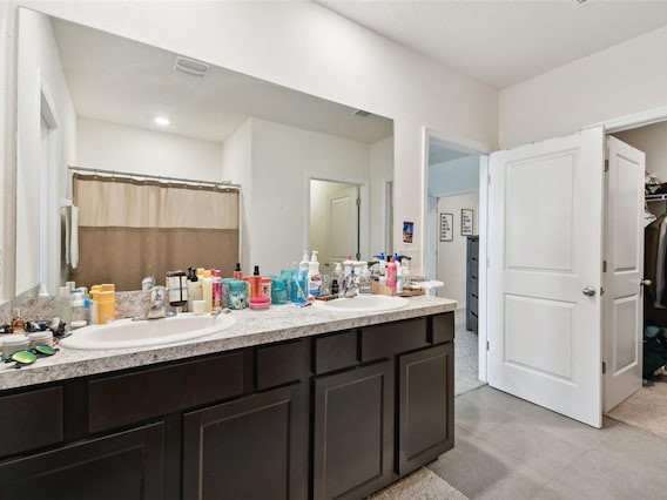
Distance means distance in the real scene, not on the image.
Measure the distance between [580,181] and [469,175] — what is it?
232cm

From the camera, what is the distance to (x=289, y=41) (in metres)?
1.90

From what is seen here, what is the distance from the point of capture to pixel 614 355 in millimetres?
2426

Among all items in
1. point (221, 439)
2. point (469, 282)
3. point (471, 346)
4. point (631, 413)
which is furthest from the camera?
point (469, 282)

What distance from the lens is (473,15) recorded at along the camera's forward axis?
6.80ft

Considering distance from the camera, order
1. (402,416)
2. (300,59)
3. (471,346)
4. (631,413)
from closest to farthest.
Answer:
(402,416) → (300,59) → (631,413) → (471,346)

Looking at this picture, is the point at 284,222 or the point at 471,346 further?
the point at 471,346

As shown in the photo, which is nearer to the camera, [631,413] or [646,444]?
[646,444]

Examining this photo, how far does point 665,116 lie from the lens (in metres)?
2.15

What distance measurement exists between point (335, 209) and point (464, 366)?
2300mm

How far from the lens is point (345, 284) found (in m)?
2.01

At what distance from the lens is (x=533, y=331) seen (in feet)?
8.50

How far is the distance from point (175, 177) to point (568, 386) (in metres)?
2.88

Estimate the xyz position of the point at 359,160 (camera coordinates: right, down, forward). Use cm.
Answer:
(18, -59, 221)

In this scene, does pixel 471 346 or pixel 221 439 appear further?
pixel 471 346

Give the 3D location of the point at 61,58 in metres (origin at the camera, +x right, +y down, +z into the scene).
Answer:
(-1.12, -0.79, 1.43)

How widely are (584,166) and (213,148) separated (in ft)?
7.93

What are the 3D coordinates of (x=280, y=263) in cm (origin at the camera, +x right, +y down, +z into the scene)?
(-30, 8, 190)

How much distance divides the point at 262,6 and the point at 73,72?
38.2 inches

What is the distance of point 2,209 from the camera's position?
1170mm

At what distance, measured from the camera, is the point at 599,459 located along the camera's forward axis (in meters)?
1.89

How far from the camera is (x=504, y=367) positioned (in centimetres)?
278

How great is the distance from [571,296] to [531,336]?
46 cm
